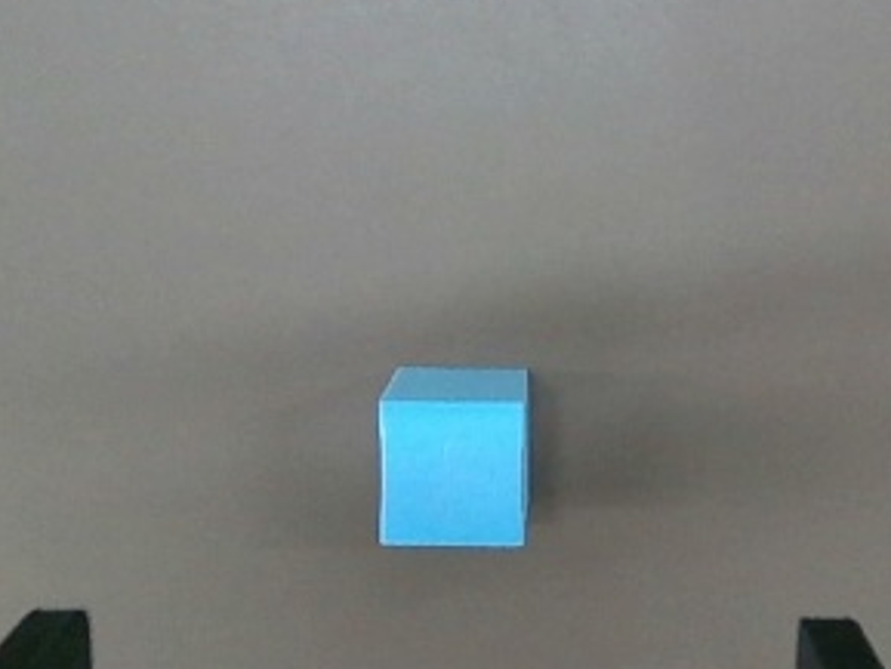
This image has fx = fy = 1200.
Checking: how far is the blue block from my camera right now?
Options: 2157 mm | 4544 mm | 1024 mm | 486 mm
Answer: 486 mm
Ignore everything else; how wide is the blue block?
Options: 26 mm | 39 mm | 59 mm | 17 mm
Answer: 59 mm
